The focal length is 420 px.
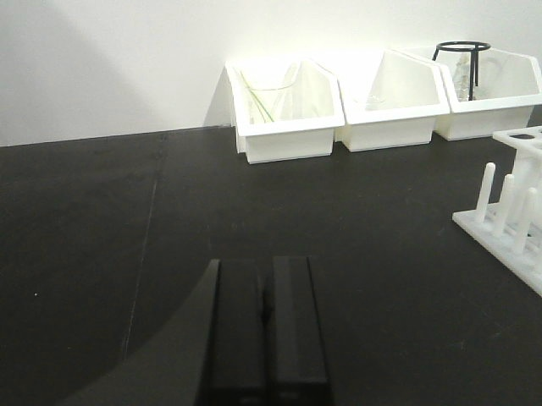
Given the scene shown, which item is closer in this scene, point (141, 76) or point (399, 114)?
point (399, 114)

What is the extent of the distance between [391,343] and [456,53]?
556mm

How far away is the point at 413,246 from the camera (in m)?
0.418

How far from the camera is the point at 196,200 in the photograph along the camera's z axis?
0.535m

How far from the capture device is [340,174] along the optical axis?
0.576 metres

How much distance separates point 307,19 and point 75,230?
0.531 meters

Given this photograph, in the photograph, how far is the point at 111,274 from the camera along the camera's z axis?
40.9 cm

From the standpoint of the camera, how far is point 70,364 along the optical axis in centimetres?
31.3

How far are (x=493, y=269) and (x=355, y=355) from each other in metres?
0.361

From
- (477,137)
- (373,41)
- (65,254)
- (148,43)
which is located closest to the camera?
(65,254)

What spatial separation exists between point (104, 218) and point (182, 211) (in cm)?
9.4

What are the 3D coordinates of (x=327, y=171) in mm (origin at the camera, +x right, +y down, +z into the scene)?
(93, -19, 587)

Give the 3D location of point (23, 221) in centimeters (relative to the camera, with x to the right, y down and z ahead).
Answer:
(-29.2, 4.5, 51.4)

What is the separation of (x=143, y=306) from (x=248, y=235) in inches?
5.39

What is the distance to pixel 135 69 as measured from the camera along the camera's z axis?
29.43 inches

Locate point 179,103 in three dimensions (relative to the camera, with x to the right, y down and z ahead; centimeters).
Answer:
(-15.6, -15.3, 78.4)

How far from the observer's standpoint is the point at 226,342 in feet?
0.271

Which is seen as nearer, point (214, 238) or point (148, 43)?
point (214, 238)

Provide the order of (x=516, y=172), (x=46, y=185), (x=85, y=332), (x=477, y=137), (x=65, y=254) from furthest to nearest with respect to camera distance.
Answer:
(x=477, y=137) > (x=46, y=185) > (x=65, y=254) > (x=516, y=172) > (x=85, y=332)

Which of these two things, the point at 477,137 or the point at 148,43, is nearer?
the point at 477,137

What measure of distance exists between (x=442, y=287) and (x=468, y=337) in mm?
57

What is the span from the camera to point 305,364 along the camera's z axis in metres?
0.075

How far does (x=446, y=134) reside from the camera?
0.660 meters
